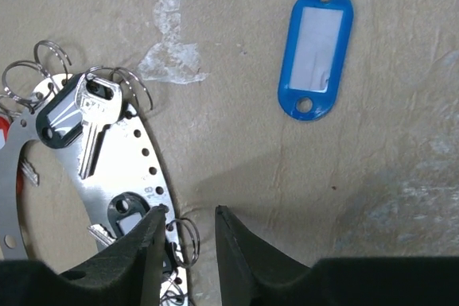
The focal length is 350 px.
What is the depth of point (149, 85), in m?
0.159
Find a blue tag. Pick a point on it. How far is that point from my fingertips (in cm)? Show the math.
Where the fingertips would meet: pixel (190, 211), depth ~ 14.8 cm
Blue tag: pixel (320, 25), depth ~ 12.4 cm
Ahead = object depth - fingertip depth = 12.4 - 14.8 = -2.4 cm
Right of the fingertips ~ 4.7 cm
Down from the fingertips ~ -7.1 cm
Straight-line distance = sqrt(ahead**2 + right**2 + down**2) = sqrt((-2.4)**2 + 4.7**2 + (-7.1)**2) = 8.8 cm
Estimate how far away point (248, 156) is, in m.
0.148
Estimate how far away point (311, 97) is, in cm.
13.1
